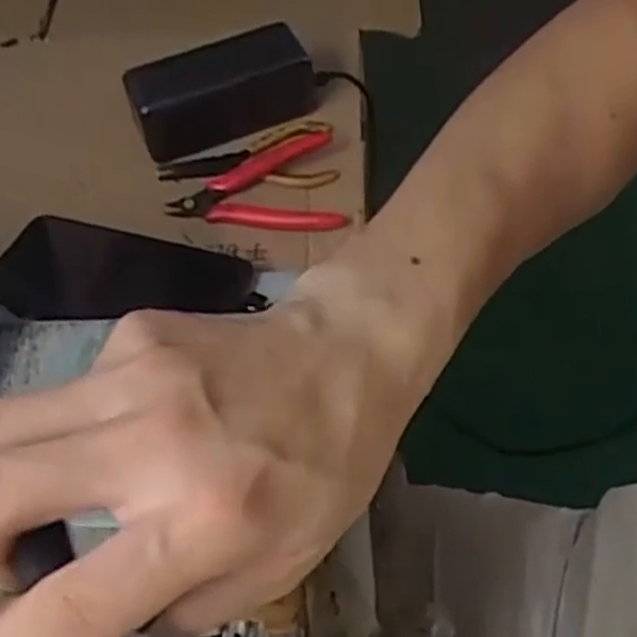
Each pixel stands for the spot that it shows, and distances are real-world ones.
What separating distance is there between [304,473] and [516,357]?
410 mm

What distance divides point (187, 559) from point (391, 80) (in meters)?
0.643

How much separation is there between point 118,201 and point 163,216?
0.035 meters

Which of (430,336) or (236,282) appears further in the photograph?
(236,282)

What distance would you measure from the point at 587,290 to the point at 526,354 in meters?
0.071

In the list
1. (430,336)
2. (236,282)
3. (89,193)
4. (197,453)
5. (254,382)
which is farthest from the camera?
(89,193)

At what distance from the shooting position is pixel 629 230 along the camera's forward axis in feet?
1.720

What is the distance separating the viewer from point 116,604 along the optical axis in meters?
0.202

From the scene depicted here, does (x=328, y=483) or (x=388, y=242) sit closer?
(x=328, y=483)

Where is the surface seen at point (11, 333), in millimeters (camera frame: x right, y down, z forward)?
(-143, 7, 386)

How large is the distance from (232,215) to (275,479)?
14.76 inches

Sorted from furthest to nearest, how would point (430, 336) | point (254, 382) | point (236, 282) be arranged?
point (236, 282), point (430, 336), point (254, 382)

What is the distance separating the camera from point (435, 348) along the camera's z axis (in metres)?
0.283

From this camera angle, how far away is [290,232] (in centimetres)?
56.9

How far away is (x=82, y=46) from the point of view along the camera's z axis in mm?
707

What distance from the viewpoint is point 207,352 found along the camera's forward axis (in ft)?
0.791

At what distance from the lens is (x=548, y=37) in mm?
386

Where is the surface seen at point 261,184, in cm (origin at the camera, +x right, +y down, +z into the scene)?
(-4.1, -9.4, 59.0)

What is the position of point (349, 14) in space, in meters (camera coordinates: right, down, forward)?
(0.039, -0.387, 1.073)

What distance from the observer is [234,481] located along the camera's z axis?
0.217m

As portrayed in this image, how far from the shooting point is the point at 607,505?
0.485 m

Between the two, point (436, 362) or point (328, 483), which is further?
point (436, 362)
